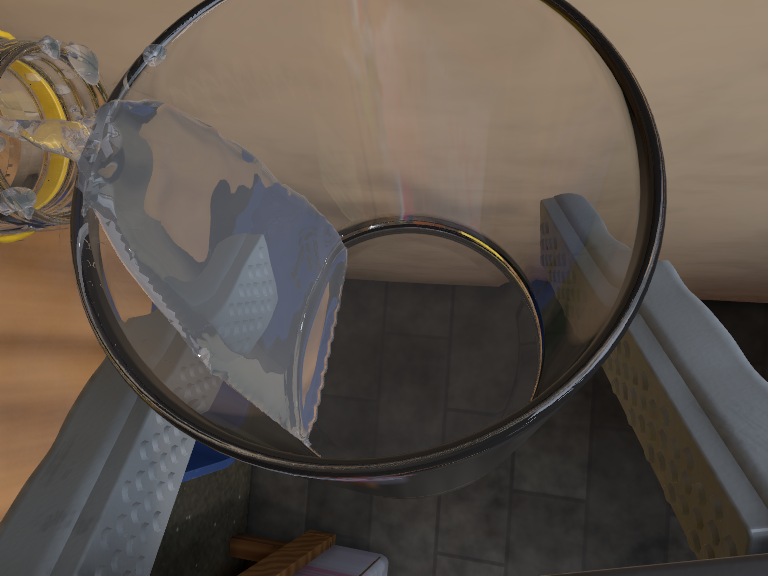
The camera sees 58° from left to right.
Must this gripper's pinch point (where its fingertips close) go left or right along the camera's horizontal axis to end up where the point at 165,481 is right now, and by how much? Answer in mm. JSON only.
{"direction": "left", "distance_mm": 37}

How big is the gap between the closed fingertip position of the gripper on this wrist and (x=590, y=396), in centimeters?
179.0

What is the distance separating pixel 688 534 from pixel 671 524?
189.6 cm

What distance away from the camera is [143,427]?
0.346 feet

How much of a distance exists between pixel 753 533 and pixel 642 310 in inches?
1.76

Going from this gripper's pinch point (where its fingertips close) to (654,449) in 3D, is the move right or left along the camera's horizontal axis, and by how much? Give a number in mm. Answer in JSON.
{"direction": "right", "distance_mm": 39}

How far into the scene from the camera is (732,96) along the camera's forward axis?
32.8 centimetres

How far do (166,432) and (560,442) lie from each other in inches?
73.33

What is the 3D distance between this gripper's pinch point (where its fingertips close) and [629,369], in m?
0.073

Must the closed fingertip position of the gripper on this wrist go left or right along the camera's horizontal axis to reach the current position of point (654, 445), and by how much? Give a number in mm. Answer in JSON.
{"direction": "right", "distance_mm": 39}

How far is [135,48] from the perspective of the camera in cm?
32.3

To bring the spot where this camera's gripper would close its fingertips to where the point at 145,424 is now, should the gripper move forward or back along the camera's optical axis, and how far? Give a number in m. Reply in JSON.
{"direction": "back", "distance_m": 0.062}

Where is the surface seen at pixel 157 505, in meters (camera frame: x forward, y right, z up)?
(0.107, -0.035, -0.034)

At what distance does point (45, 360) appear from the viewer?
37.2cm

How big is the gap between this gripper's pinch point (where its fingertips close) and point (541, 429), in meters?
1.806

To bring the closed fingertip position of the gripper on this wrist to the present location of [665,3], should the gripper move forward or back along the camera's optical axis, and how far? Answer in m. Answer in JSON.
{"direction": "forward", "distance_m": 0.075}

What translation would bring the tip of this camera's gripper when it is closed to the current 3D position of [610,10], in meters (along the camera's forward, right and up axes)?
(0.083, 0.081, 0.091)

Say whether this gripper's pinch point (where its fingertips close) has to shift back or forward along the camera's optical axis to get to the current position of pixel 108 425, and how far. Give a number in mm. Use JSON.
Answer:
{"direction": "back", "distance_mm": 63}

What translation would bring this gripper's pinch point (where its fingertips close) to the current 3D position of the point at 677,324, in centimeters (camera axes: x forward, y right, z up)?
(-6.0, 4.4, -1.5)

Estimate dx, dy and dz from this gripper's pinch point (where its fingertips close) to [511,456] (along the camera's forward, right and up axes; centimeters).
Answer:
(173.0, 34.9, -47.3)
